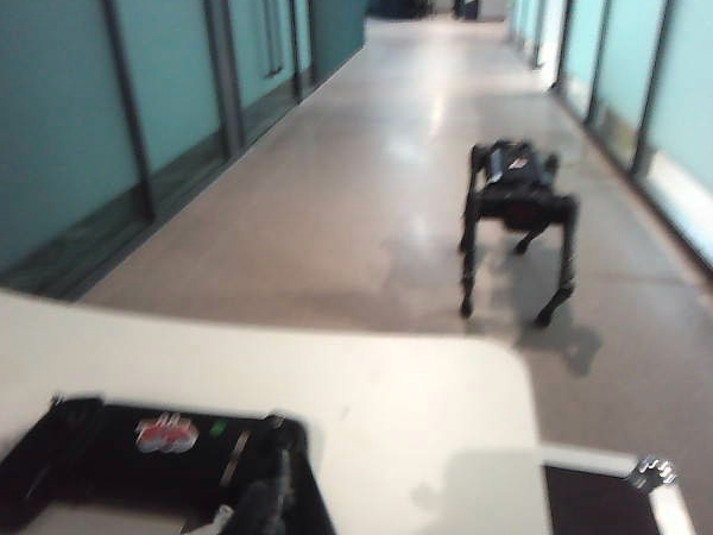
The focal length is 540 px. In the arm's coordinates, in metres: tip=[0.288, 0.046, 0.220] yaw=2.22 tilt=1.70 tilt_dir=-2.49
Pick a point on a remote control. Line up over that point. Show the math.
Remote control: at (137, 454)
Where the gripper would land: below the image
Offset right in the image ≈ -0.152 m
Offset up in the image ≈ 0.230 m
Image right, in the arm's axes = (cos(yaw), sin(yaw)) = (cos(2.22), sin(2.22)) = (-0.605, 0.797)
Image up, in the arm's axes = (-sin(yaw), cos(yaw)) = (-0.797, -0.605)
Move = offset right × image right + offset up × image up = -0.152 × (-0.605, 0.797) + 0.230 × (-0.797, -0.605) = (-0.091, -0.260) m
Goal = tip + move = (0.288, 0.046) + (-0.091, -0.260) = (0.197, -0.214) m
Length of the move = √((-0.091)² + (-0.260)²) = 0.275 m
Lined up before the move (within 0.02 m)? 0.275 ≥ 0.02, so no
